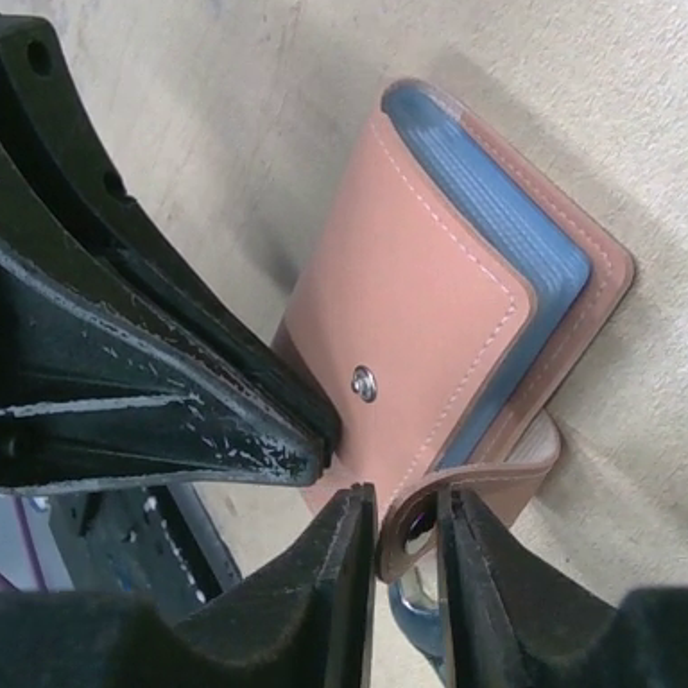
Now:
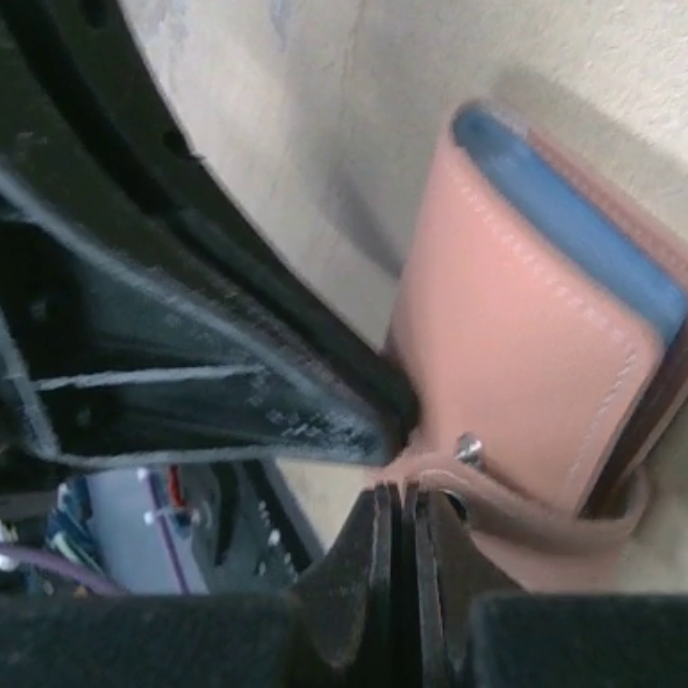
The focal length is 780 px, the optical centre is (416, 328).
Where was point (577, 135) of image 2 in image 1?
[507, 121]
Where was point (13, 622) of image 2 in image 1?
on the gripper
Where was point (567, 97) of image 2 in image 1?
[501, 88]
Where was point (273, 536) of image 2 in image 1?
[151, 502]
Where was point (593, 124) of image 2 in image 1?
[523, 113]
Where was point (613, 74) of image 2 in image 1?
[545, 71]
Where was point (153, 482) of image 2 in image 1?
hidden
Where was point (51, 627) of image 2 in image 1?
on the gripper
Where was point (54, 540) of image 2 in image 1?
out of view
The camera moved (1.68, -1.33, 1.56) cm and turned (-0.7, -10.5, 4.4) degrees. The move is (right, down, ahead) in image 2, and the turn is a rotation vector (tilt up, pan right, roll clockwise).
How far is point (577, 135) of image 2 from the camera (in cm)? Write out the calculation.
In image 1: (507, 121)
Lens distortion: small
With the camera's turn undone = (507, 121) rotated by (0.7, 10.5, -4.4) degrees = (640, 90)
Shift in x = 640 - 577 = 63 px
Pixels from centre = 640 - 416 = 224 px
Depth = (focal length × move right - pixels from centre × move ahead) / shift = (780 × 1.68 - 224 × 1.56) / 63 = (1310.4 - 349.44) / 63 = 960.96 / 63 = 15.3 cm
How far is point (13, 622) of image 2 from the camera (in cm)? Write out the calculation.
In image 1: it moves with the camera, so can't triangulate
Depth ≈ 3.4 cm
